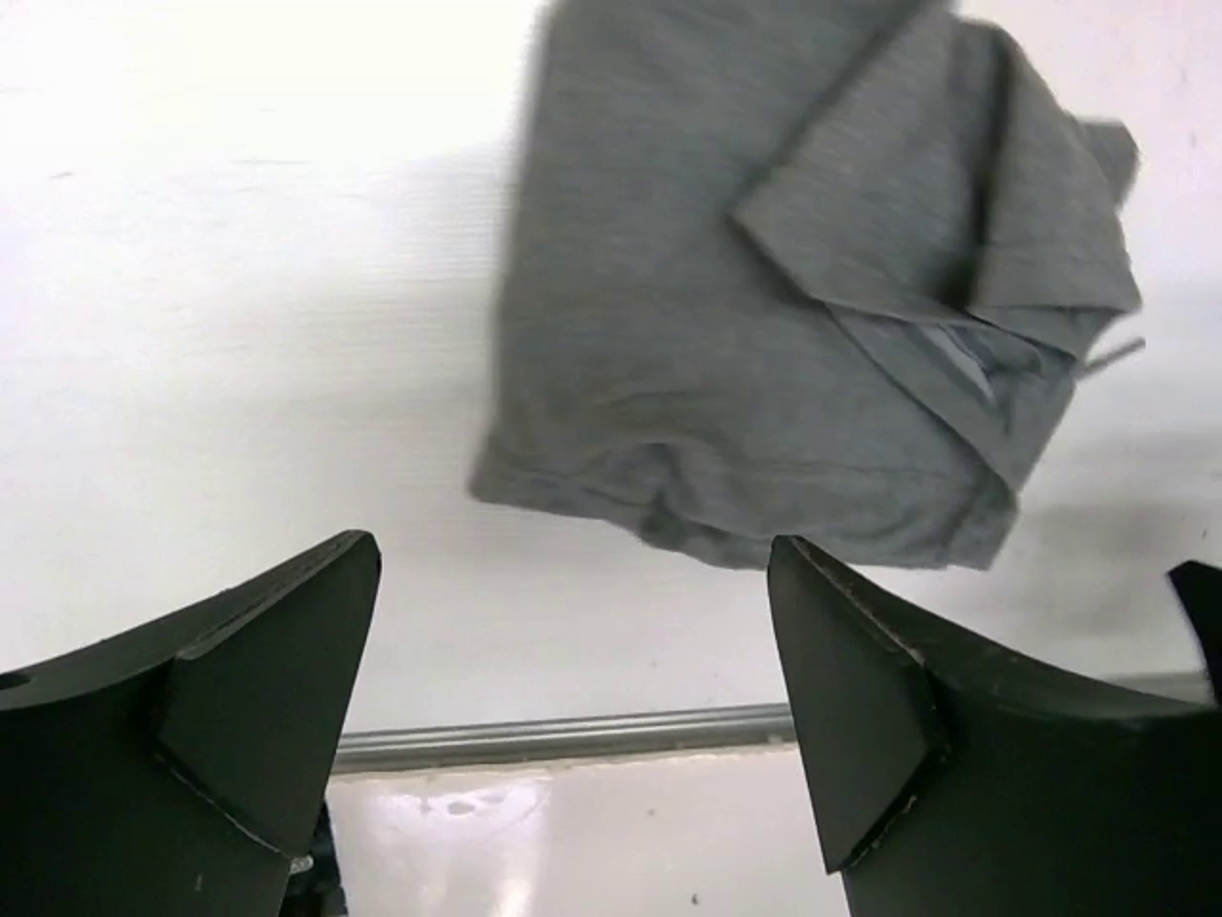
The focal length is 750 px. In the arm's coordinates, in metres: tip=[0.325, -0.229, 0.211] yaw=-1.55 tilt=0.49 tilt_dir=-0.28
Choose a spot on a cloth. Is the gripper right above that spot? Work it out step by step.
Cloth: pixel (816, 276)
Where the gripper would land: (520, 334)
Error right in the image ≈ 0.101 m
Error up in the image ≈ 0.030 m
Image right, in the arm's axes = (cos(yaw), sin(yaw)) = (cos(-1.55), sin(-1.55)) = (0.021, -1.000)
Image up, in the arm's axes = (-sin(yaw), cos(yaw)) = (1.000, 0.021)
Move = error right × image right + error up × image up = 0.101 × (0.021, -1.000) + 0.030 × (1.000, 0.021) = (0.032, -0.100) m
Goal = tip + move = (0.325, -0.229) + (0.032, -0.100) = (0.357, -0.329) m
Distance to move = √(0.032² + (-0.100)²) = 0.105 m
Lined up (within 0.02 m)? 0.105 ≥ 0.02, so no
